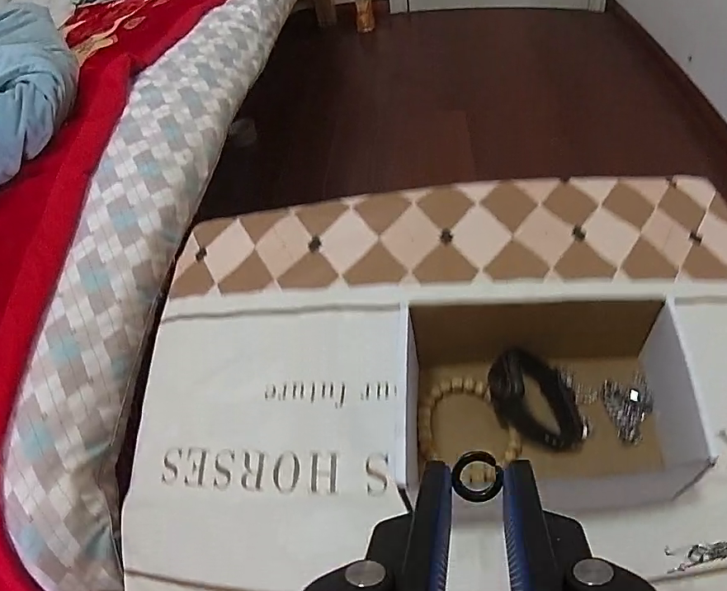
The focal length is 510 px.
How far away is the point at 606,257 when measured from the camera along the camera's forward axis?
40.3 cm

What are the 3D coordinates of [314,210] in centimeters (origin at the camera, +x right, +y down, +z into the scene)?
(-4.9, -8.4, 49.5)

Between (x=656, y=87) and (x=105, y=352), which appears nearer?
(x=105, y=352)

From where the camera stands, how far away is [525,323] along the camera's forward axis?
0.322 metres

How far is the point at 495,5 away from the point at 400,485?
7.172ft

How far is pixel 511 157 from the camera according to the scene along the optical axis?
1198 millimetres

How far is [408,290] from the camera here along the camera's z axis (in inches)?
16.30

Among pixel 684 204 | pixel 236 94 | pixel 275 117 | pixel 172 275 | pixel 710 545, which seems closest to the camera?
pixel 710 545

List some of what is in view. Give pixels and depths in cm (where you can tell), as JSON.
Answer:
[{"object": "beaded bracelet", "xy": [446, 410]}, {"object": "black band", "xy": [536, 402]}, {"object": "small black ring", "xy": [476, 476]}, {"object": "open white cardboard box", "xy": [685, 377], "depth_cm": 25.9}]

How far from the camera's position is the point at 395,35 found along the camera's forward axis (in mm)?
1779

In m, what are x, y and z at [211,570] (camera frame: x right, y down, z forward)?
(-0.113, 0.180, 0.299)

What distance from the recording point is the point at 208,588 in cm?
29.1

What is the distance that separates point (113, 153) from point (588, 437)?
2.111ft

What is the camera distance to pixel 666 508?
0.266 m

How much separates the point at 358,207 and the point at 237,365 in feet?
0.624

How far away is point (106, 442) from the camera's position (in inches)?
16.49

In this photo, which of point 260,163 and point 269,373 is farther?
point 260,163

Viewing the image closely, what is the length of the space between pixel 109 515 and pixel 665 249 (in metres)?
0.557
